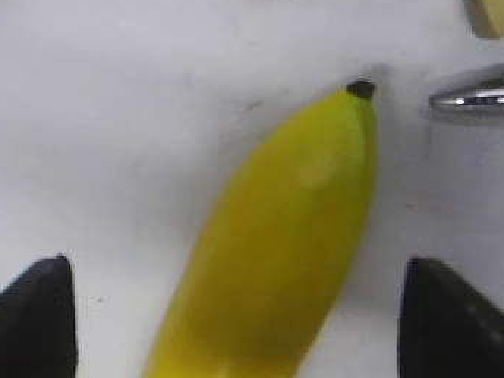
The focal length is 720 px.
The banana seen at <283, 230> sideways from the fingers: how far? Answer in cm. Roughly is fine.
right: 1
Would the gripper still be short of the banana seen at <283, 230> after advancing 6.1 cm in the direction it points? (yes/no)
no
